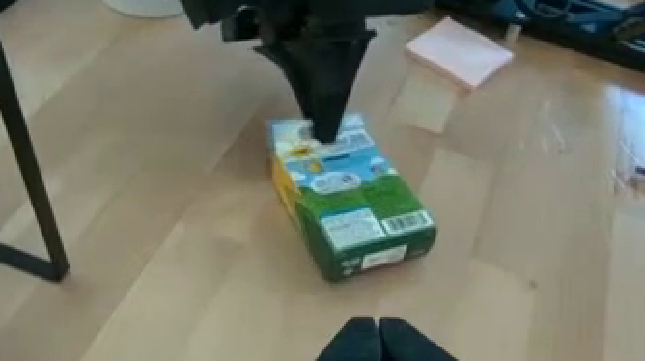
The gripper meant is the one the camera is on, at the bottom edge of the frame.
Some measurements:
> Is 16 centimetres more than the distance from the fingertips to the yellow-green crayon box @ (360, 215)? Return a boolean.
False
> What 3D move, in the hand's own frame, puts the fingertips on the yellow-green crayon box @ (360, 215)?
Right: 1.6 centimetres; down: 6.0 centimetres; forward: 28.0 centimetres
